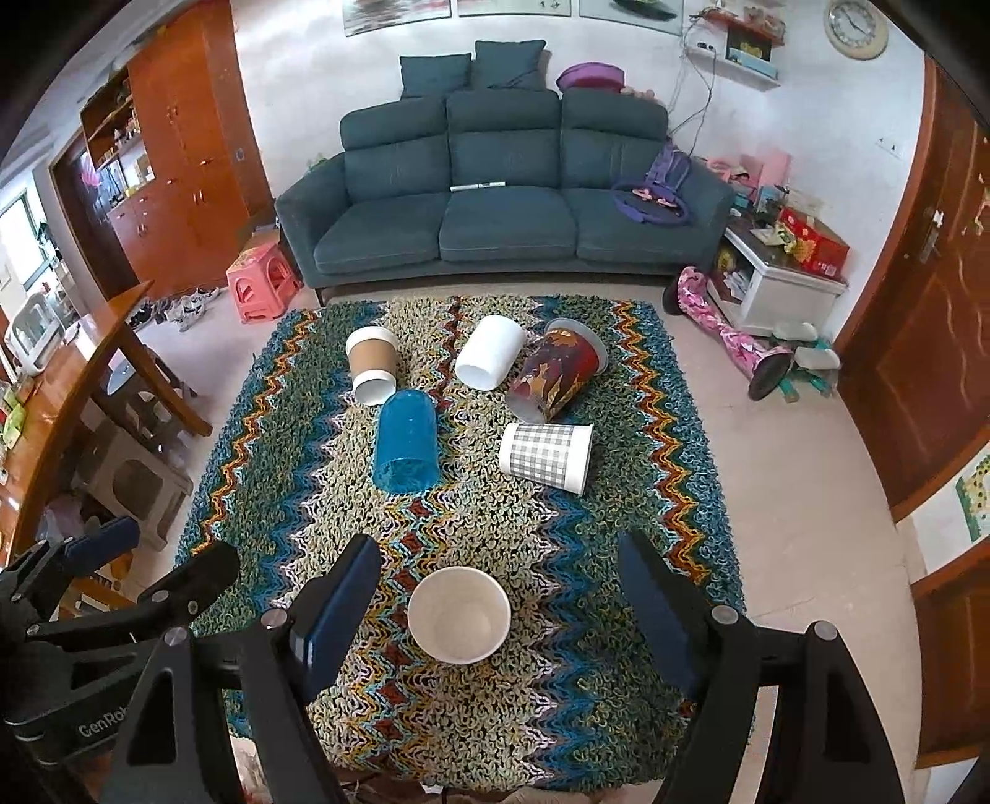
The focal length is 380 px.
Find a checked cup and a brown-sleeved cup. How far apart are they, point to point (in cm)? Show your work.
Checked cup: at (546, 458), depth ≈ 34.3 cm
Brown-sleeved cup: at (372, 365), depth ≈ 42.0 cm
Offset in the image plane ≈ 21.6 cm
Depth offset = 42.0 - 34.3 = 7.7 cm
Straight-line distance = √(offset in the image plane² + depth offset²) = √(21.6² + 7.7²) = 22.9 cm
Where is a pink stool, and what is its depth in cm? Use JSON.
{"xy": [263, 282], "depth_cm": 150.7}
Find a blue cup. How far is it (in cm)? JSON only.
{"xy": [406, 443], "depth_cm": 35.1}
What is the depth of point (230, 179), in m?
1.368
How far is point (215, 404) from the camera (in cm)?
134.7
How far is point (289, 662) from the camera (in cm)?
6.3
